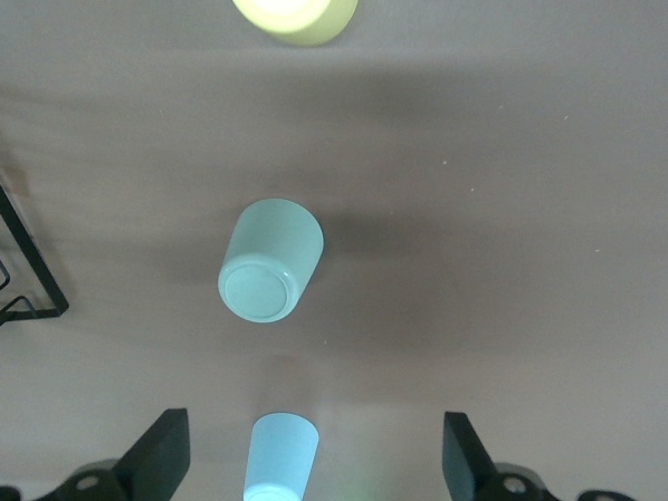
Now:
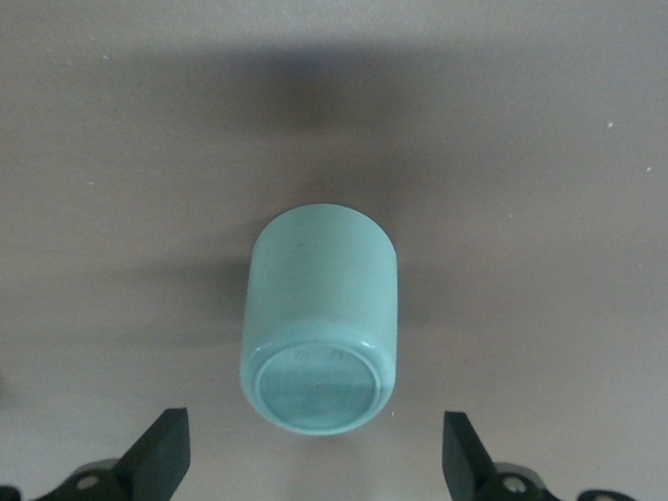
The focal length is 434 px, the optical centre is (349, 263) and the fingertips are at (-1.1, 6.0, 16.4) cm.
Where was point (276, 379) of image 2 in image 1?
[235, 286]
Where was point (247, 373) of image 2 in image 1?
[221, 284]
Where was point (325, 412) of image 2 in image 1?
[260, 307]
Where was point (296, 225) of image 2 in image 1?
[261, 210]
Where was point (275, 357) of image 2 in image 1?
[234, 272]
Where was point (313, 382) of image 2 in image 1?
[255, 289]
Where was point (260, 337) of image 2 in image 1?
[229, 263]
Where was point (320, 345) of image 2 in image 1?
[258, 269]
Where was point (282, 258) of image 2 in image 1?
[249, 226]
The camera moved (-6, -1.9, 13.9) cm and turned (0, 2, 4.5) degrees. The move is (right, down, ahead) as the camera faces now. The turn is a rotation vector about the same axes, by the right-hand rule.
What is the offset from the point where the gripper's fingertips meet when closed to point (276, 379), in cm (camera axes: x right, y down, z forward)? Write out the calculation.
Same point in image 1: (235, 286)
Lens distortion: small
Without the rotation = (235, 286) rotated by (0, -2, -4.5) degrees = (221, 296)
Parallax in y = 296 - 379 = -83 px
Pixels from centre = 296 - 263 = 33 px
Depth = (focal length * move down - pixels from centre * move ahead) / parallax = (434 * (-1.9) - 33 * 13.9) / (-83) = (-824.6 - 458.7) / (-83) = -1283.3 / (-83) = 15.5 cm
Right of the camera = (x - centre x) * depth / focal length = (276 - 349) * 15.5 / 434 = -2.6 cm
Down from the camera = (y - centre y) * depth / focal length = (379 - 263) * 15.5 / 434 = 4.1 cm
From the fingertips = (right, down, depth) - fingertips = (-2.6, 4.1, 15.5) - (-1.1, 6.0, 16.4) = (-1.5, -1.9, -0.9) cm
Would the fingertips close on that exact spot? no
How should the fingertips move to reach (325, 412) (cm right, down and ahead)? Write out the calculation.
Same point in image 1: (260, 307)
Lens distortion: small
Without the rotation = (260, 307) rotated by (0, -2, -4.5) degrees = (248, 315)
Parallax in y = 315 - 412 = -97 px
Pixels from centre = 315 - 263 = 52 px
Depth = (focal length * move down - pixels from centre * move ahead) / parallax = (434 * (-1.9) - 52 * 13.9) / (-97) = (-824.6 - 722.8) / (-97) = -1547.4 / (-97) = 16.0 cm
Right of the camera = (x - centre x) * depth / focal length = (325 - 349) * 16.0 / 434 = -0.9 cm
Down from the camera = (y - centre y) * depth / focal length = (412 - 263) * 16.0 / 434 = 5.5 cm
From the fingertips = (right, down, depth) - fingertips = (-0.9, 5.5, 16.0) - (-1.1, 6.0, 16.4) = (0.2, -0.5, -0.4) cm
Would the fingertips close on that exact spot? yes
